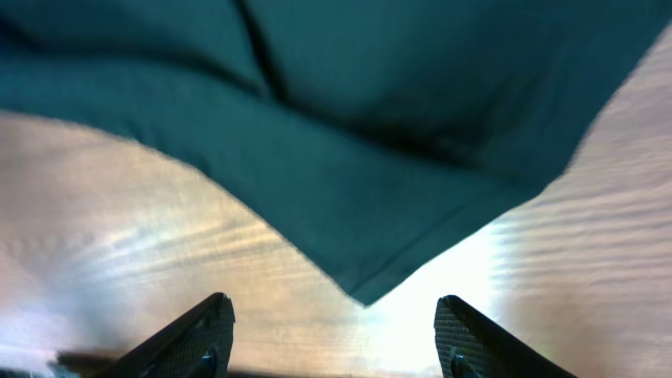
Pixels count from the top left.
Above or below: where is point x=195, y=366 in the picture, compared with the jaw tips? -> In the picture, point x=195, y=366 is below the jaw tips.
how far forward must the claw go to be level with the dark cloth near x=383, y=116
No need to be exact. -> The dark cloth near x=383, y=116: 13 centimetres.
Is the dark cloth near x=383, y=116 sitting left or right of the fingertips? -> Hmm, right.
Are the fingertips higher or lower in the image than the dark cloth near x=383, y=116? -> The fingertips are lower in the image.
